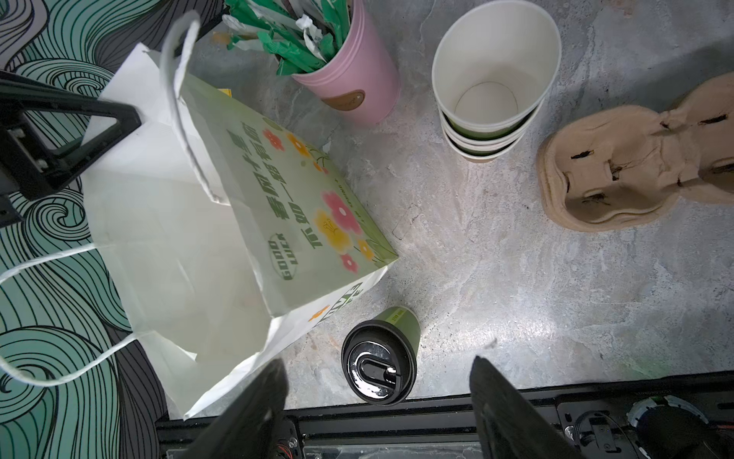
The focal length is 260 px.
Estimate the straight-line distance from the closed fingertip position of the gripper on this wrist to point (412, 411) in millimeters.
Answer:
371

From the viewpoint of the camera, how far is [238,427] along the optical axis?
0.061m

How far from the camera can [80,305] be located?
54.7 cm

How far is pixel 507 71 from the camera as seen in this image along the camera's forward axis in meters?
0.243

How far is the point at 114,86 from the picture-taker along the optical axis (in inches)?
7.94

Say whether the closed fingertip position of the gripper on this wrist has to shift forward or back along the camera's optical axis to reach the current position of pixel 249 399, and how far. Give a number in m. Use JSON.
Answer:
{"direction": "back", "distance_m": 0.026}

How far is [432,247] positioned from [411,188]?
0.286 ft

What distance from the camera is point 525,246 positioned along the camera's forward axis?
33.5cm

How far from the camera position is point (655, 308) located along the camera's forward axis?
292 millimetres

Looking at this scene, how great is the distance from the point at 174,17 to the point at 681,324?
0.923 m

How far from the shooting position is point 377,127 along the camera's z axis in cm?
40.1

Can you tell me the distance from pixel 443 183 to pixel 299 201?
22.2 centimetres

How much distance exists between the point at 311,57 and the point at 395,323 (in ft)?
0.911

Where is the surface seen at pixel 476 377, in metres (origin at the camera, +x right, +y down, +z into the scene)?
(0.039, 0.055, 0.101)

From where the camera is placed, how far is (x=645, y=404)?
290 mm

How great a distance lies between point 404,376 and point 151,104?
0.327m

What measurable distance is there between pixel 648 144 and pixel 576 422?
1.003ft

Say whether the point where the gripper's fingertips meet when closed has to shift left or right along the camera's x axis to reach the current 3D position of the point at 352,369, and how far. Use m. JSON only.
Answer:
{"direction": "left", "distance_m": 0.027}

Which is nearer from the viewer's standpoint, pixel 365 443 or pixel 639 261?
pixel 639 261

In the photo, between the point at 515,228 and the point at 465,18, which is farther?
the point at 515,228

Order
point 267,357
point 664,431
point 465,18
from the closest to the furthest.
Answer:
point 267,357
point 465,18
point 664,431

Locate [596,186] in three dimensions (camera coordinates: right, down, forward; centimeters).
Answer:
(24.0, -4.1, 28.4)

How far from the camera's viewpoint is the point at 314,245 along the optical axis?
19.8cm

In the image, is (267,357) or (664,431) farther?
(664,431)

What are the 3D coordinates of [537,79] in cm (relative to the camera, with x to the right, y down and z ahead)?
(13.1, -11.3, 21.2)

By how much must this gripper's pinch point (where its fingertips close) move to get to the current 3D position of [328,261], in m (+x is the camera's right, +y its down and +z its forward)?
(-0.037, -0.025, 0.107)

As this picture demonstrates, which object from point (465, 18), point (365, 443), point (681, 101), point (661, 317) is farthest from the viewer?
point (365, 443)
